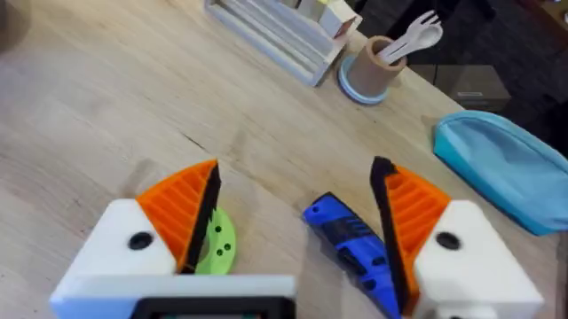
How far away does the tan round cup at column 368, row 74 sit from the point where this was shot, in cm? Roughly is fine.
~42 cm

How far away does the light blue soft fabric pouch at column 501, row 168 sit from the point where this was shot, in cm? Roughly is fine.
~43 cm

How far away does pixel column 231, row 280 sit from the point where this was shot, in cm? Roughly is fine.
~10 cm

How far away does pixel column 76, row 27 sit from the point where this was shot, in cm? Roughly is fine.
~36 cm

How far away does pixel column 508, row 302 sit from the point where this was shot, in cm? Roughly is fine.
~9 cm

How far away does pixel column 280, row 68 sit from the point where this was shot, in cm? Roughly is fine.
~44 cm

